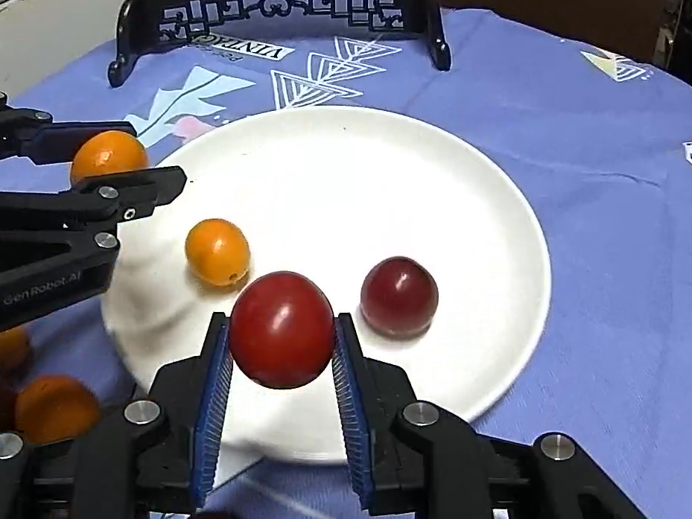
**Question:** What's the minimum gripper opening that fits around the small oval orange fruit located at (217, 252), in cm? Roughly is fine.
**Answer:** about 4 centimeters

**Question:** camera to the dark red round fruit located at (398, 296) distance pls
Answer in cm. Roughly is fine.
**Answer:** about 21 centimeters

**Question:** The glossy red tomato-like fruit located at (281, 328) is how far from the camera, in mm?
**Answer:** about 105 millimeters

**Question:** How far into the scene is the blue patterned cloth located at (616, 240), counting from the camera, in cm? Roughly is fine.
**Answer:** about 26 centimeters

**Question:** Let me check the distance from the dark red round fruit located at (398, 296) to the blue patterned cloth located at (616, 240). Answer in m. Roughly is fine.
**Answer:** about 0.18 meters

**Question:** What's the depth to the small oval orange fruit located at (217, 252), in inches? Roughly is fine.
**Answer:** about 9 inches

